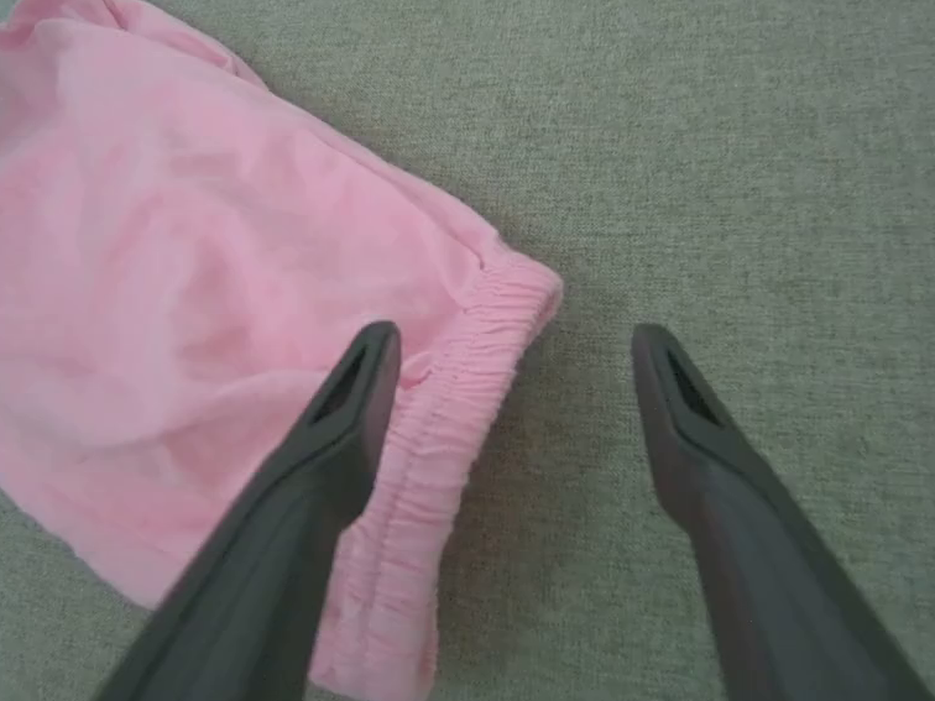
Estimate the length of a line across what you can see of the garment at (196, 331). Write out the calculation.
Physical span: about 13.9 cm
Endpoints: (62, 538), (330, 129)
Span in the image = sqrt((330 - 62)^2 + (538 - 129)^2) = 489 px
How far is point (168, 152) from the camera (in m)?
0.199
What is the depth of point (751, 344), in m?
0.156
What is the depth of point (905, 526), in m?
0.135
